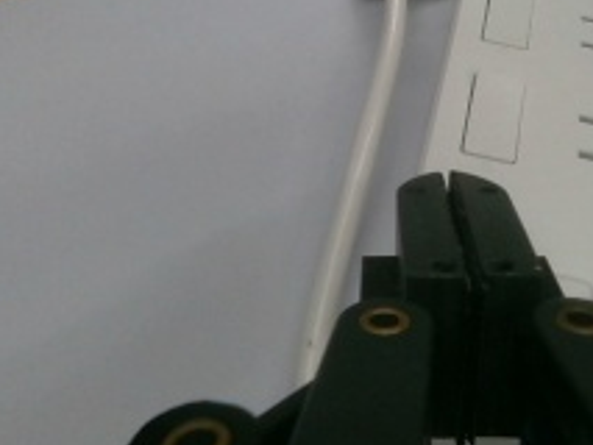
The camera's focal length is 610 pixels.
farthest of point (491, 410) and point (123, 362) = point (123, 362)
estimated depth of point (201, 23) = 21.2 cm
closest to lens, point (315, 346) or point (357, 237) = point (315, 346)
